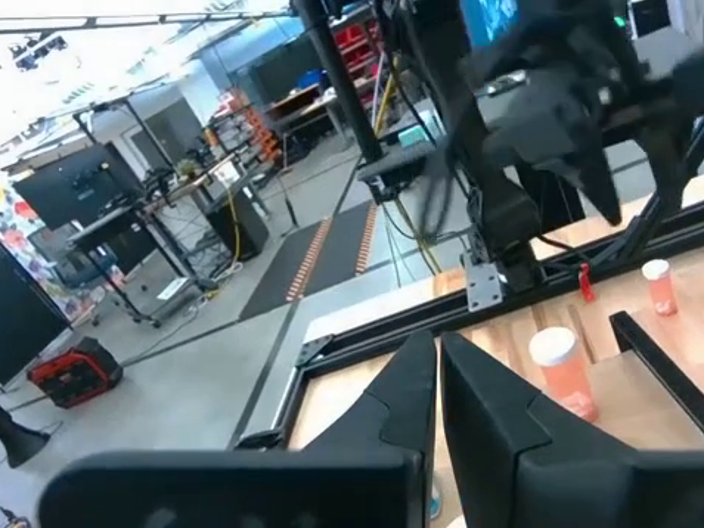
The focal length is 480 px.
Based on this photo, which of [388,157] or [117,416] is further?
[117,416]

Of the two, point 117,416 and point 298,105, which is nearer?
point 117,416

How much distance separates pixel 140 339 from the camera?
13.673ft

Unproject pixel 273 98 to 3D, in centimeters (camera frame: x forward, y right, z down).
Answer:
(518.8, -81.9, -176.7)

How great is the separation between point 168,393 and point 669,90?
3225 millimetres

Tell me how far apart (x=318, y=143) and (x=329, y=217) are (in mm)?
1636

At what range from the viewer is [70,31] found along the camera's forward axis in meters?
4.511

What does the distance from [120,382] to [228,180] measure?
6.591 ft

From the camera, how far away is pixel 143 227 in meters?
4.407

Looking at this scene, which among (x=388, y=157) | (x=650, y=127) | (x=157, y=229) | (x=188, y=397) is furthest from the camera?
(x=157, y=229)

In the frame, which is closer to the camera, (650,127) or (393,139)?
(650,127)

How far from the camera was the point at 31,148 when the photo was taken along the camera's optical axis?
4.463 metres

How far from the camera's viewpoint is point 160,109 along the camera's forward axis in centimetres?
484.8

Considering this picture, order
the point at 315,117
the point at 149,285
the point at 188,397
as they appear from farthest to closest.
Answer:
the point at 315,117
the point at 149,285
the point at 188,397

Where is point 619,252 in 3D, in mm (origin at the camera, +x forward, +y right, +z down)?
(588, 345, -14)

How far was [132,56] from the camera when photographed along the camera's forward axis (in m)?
4.817

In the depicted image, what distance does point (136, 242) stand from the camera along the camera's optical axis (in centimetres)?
442.8

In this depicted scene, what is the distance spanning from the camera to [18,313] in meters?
4.325

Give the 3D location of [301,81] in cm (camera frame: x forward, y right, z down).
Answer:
(521.8, -52.7, -196.1)

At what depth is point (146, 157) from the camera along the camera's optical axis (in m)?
4.803

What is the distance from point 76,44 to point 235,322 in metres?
3.119

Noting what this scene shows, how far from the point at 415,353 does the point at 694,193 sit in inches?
29.52

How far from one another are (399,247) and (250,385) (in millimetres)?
1275
